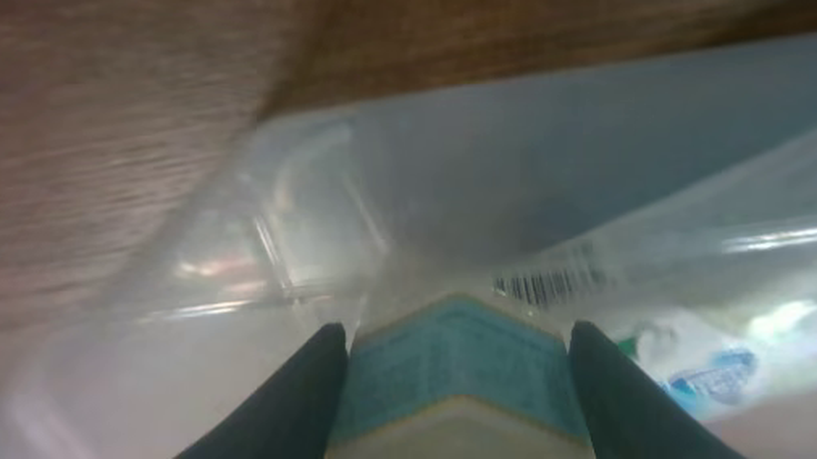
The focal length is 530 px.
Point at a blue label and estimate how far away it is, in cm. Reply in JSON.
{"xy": [457, 351], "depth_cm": 7.7}
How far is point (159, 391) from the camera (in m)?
0.173
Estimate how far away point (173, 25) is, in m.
0.112
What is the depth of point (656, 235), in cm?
13.7
